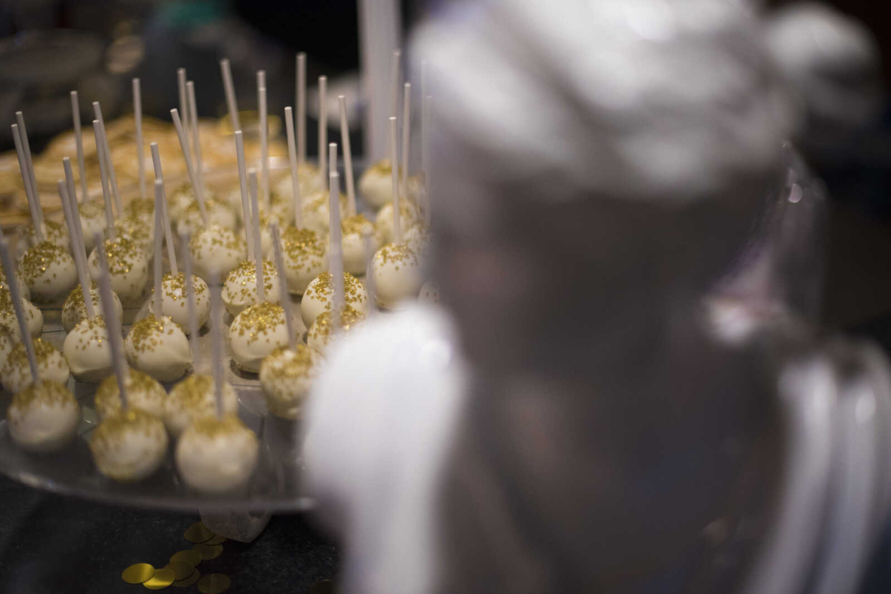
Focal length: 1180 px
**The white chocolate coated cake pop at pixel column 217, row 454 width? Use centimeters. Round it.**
4 centimetres.

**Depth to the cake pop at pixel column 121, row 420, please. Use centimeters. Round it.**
64 centimetres.

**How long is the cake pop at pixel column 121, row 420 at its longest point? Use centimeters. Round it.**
12 centimetres.

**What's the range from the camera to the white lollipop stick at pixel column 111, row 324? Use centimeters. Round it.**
60 centimetres.

